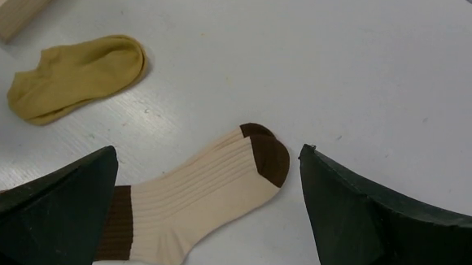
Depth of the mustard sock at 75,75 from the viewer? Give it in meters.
0.372
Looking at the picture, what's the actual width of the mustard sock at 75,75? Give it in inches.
3.0
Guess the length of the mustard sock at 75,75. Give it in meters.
0.162
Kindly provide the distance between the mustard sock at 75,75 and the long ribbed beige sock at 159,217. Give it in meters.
0.191
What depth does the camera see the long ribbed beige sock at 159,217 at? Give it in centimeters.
35.0
